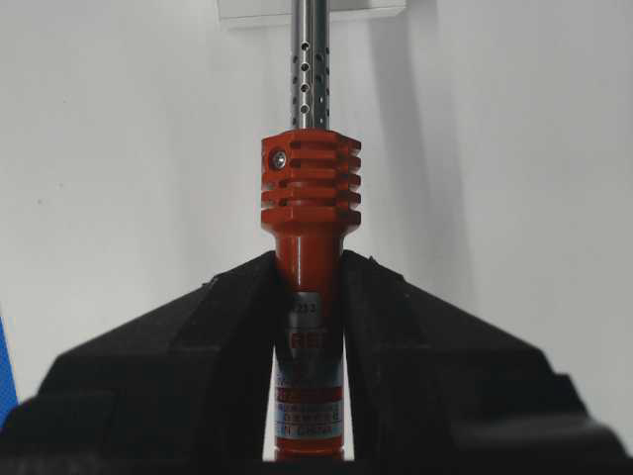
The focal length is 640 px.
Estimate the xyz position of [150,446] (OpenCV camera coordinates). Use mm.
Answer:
(-17, 21, 66)

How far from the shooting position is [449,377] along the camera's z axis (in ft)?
0.248

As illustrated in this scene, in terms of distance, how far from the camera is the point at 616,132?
213mm

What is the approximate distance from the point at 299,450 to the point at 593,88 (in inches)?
6.00

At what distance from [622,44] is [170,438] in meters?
0.202

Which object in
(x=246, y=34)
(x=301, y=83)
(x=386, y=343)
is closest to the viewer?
(x=386, y=343)

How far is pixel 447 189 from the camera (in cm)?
21.2

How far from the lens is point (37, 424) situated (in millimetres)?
69

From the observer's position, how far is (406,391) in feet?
0.243

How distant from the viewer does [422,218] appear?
21.3 cm

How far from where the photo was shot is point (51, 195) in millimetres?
204

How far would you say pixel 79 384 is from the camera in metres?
0.075

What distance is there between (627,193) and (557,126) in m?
0.034

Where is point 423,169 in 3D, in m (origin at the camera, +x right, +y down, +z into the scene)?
(0.036, -0.025, 0.210)

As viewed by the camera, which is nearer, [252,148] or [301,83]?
[301,83]

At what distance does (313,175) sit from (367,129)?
68 mm

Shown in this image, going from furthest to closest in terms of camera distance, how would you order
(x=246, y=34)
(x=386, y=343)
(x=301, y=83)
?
(x=246, y=34), (x=301, y=83), (x=386, y=343)

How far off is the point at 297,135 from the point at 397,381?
0.269 feet

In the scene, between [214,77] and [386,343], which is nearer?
[386,343]

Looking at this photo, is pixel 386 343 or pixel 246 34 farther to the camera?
pixel 246 34

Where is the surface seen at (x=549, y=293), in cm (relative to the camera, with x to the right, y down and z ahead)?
(8.1, 1.6, 22.1)

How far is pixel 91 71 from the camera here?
0.198 meters
